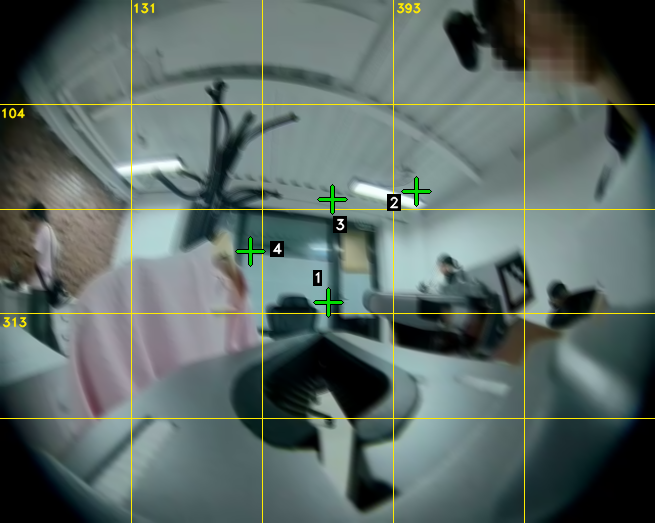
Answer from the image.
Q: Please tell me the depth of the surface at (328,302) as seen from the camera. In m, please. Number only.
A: 2.59
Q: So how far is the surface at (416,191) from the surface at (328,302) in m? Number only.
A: 2.48
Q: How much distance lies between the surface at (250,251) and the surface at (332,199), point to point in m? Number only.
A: 1.64
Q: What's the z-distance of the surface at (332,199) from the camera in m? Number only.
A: 2.55
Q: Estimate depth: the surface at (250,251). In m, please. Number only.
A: 2.43
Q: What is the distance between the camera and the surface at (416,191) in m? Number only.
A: 2.36
